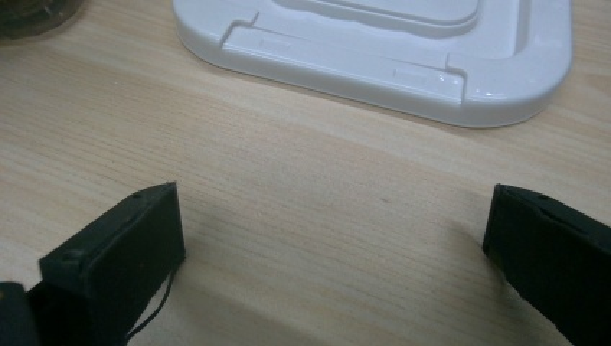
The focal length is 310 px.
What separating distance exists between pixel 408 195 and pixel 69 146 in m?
0.122

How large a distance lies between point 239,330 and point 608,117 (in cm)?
15.2

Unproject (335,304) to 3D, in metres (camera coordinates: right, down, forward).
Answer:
(0.009, 0.038, 0.089)

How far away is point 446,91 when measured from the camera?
0.112m

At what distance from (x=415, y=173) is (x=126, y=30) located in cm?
14.1

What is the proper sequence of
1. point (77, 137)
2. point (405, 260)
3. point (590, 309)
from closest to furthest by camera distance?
point (590, 309) → point (405, 260) → point (77, 137)

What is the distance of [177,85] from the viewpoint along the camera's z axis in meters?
0.127

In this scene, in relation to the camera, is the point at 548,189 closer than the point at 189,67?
Yes

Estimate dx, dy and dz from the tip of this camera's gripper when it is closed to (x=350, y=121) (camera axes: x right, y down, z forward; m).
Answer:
(0.008, -0.026, 0.006)

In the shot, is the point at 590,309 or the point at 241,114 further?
the point at 241,114

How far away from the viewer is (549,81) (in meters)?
0.112

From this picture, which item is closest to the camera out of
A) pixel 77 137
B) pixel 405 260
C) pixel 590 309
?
pixel 590 309

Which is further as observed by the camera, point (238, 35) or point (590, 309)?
point (238, 35)

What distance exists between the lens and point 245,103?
12.2 cm

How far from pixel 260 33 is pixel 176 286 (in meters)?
0.097

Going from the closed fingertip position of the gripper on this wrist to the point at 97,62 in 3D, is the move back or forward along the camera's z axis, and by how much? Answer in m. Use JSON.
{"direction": "forward", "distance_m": 0.021}

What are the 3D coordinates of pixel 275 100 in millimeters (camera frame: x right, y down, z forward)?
(-11, -28, 123)

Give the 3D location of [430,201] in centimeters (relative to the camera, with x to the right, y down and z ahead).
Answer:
(4.1, 0.9, 10.3)

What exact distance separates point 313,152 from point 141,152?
2.43 inches

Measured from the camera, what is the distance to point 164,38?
140mm

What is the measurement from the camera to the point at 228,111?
120mm

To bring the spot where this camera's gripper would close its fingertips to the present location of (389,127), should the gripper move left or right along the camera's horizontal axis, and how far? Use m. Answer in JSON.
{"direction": "right", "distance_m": 0.023}

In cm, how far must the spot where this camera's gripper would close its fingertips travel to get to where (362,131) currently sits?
2.5

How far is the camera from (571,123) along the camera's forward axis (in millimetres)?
118

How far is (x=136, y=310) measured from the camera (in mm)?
62

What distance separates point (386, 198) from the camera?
104mm

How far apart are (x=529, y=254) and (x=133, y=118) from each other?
0.132 meters
